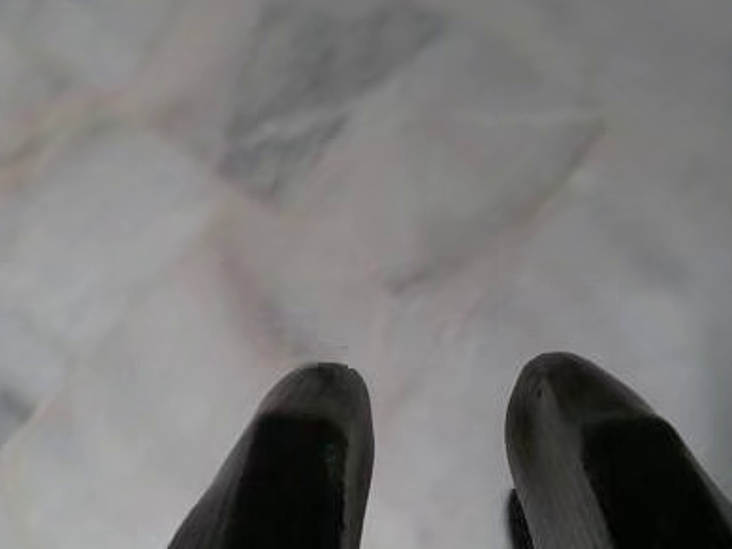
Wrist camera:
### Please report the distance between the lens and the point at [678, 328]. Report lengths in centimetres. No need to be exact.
65 centimetres.

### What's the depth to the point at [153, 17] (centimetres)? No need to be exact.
85 centimetres.

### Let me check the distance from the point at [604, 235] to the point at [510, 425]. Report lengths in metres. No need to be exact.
0.63 metres.

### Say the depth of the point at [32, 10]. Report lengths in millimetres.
871 millimetres.

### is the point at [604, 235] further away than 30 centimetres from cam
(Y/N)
Y.

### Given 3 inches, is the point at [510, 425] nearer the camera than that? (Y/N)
N.

